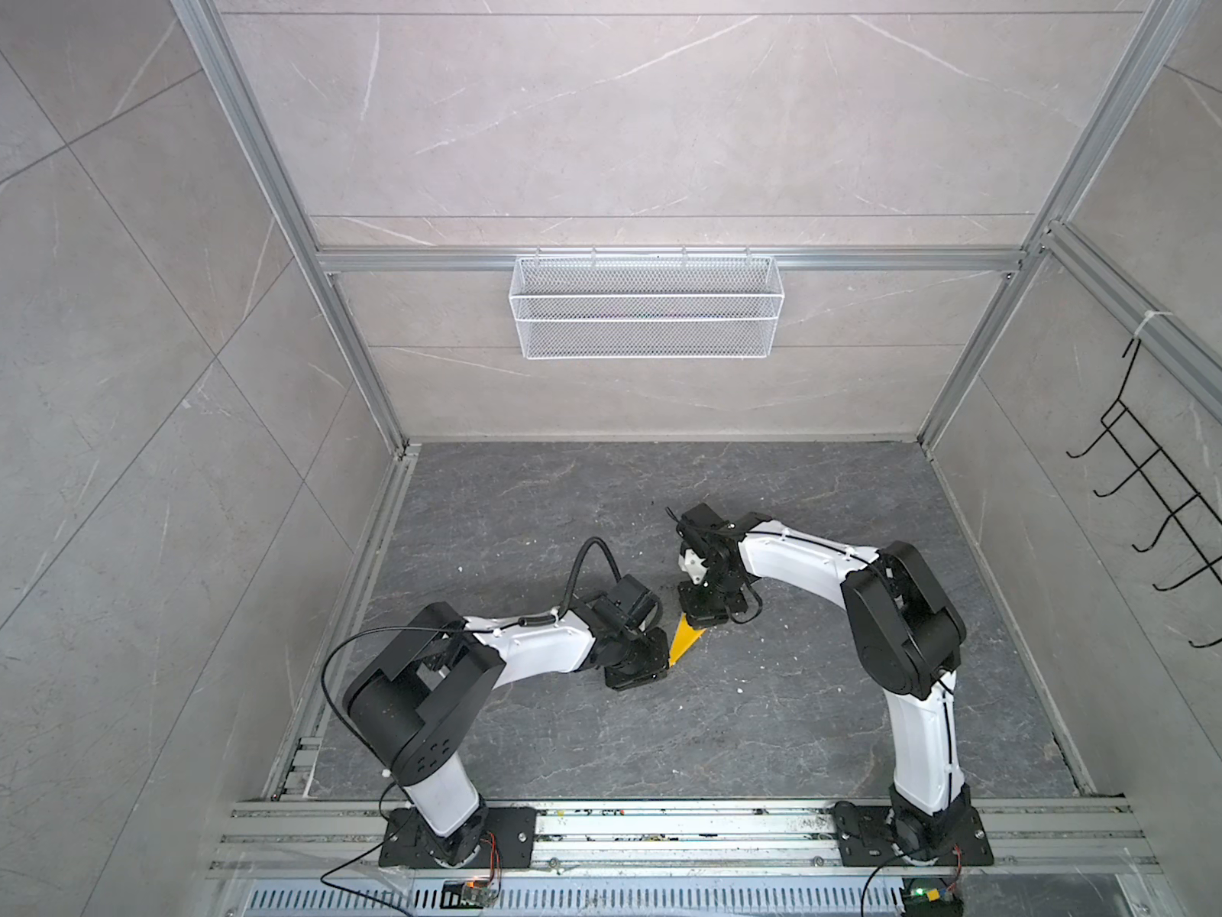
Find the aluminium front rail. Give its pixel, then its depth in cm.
(337, 838), 76.1 cm
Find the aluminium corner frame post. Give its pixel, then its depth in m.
(405, 453), 1.249 m
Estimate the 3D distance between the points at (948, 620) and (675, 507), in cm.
61.6
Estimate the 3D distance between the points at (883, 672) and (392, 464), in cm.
109.8
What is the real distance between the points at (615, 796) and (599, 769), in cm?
4.4
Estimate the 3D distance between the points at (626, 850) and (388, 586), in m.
0.593
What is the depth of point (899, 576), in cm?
59.0
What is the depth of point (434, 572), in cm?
101.9
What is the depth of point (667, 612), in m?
0.965
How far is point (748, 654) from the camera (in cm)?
92.2
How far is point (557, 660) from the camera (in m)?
0.616
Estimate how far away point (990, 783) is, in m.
0.799
